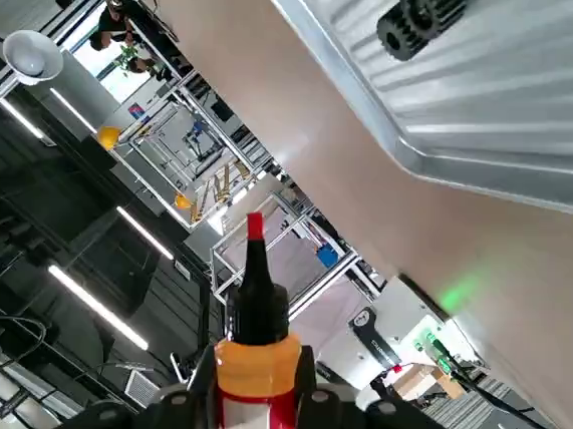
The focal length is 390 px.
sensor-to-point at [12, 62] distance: 84.5 cm
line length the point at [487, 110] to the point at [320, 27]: 12.1 cm
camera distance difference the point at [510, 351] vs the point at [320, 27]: 24.8 cm
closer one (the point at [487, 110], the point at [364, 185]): the point at [487, 110]
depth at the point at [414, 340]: 71.6 cm
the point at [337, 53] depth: 24.6 cm
